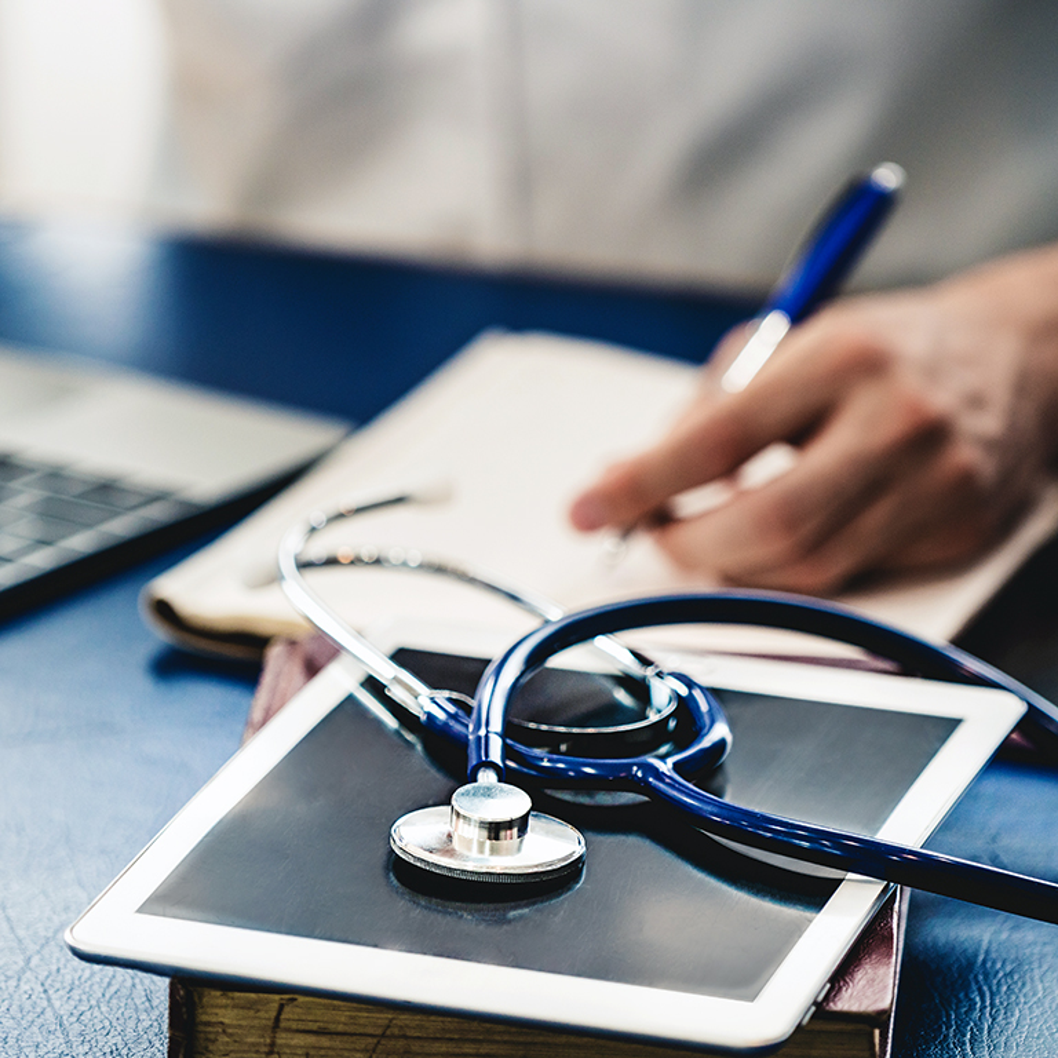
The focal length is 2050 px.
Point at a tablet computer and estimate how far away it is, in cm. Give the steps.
Location: (564, 941)
Endpoints: (68, 934), (942, 817)
Span in the image = sqrt((942 - 68)^2 + (934 - 817)^2) = 882 px
Real span ≈ 21.4 cm
Depth = focal length * real span / span in the image = 2050 * 21.4 / 882 = 49.7 cm
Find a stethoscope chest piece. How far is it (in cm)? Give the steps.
Location: (488, 838)
Endpoints: (390, 830), (583, 845)
Span in the image = sqrt((583 - 390)^2 + (845 - 830)^2) = 194 px
Real span ≈ 4.7 cm
Depth = focal length * real span / span in the image = 2050 * 4.7 / 194 = 49.7 cm
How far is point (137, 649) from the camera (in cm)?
73.3
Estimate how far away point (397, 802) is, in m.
0.529
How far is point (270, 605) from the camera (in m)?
0.714
